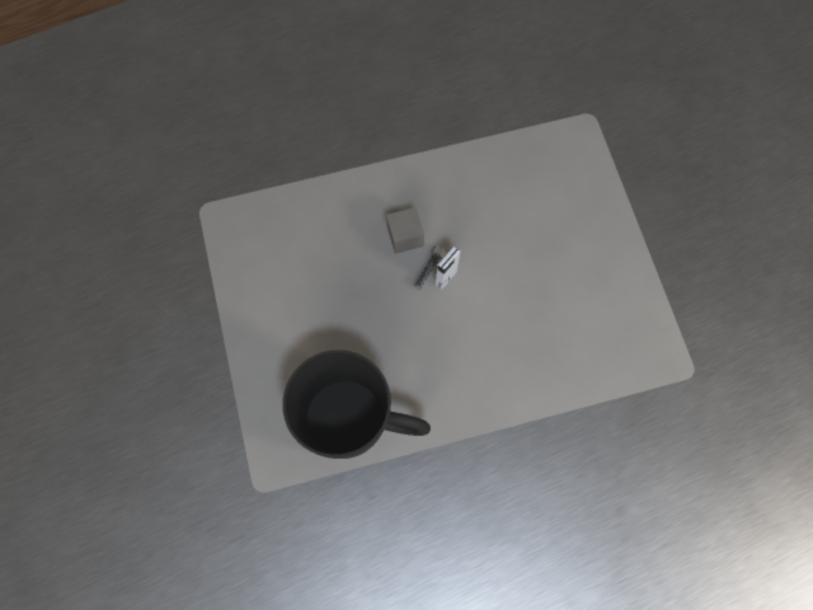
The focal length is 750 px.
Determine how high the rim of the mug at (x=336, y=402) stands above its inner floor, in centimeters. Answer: 7.7
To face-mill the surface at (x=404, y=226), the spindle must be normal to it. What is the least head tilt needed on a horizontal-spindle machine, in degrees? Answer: 90
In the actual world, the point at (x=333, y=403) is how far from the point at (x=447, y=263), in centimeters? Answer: 16.3
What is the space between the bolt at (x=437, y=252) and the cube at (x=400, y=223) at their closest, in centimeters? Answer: 0.9
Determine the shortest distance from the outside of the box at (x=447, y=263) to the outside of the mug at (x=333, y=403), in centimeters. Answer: 11.0
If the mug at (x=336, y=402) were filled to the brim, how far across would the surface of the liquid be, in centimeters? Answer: 8.3
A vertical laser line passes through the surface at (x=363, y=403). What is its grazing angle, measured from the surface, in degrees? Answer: 90
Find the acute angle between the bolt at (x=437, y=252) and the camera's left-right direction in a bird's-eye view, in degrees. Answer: 60
